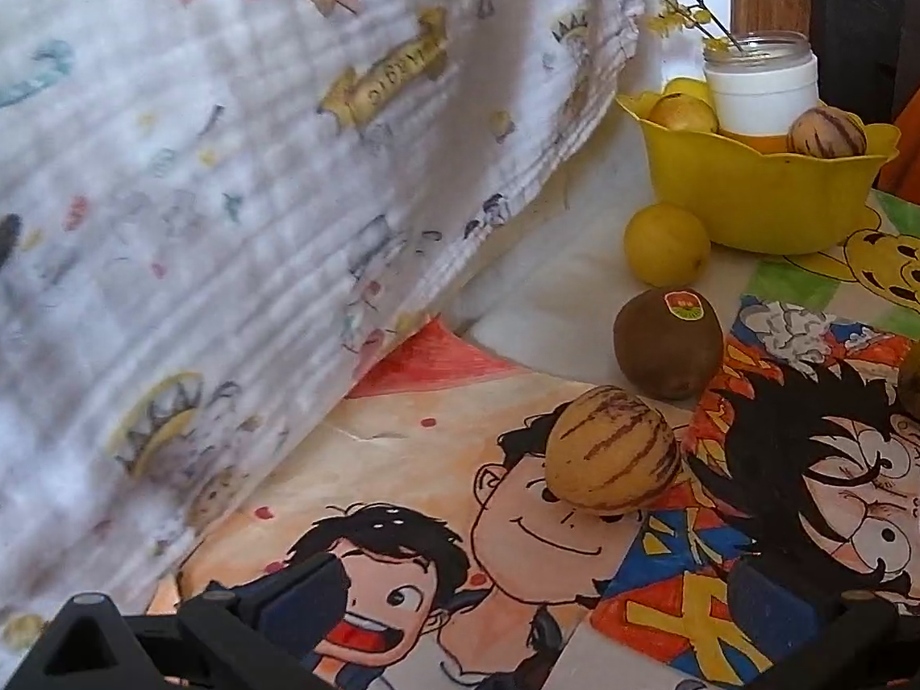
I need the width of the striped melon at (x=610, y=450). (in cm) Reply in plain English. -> Side to side, the width of the striped melon at (x=610, y=450) is about 5.0 cm.
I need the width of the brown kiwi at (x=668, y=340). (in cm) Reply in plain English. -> Side to side, the width of the brown kiwi at (x=668, y=340) is about 5.4 cm.
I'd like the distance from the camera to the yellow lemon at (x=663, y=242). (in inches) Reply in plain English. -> In this image, the depth of the yellow lemon at (x=663, y=242) is roughly 14.0 in.
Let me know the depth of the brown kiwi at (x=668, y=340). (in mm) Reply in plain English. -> Relative to the camera, the brown kiwi at (x=668, y=340) sits at a depth of 279 mm.
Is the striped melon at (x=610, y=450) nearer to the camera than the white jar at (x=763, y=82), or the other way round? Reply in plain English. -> Looking at the white jar at (x=763, y=82) and the striped melon at (x=610, y=450), the camera sits closer to the striped melon.
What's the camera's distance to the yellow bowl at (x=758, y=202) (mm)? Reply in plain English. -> The yellow bowl at (x=758, y=202) sits 359 mm from the camera.
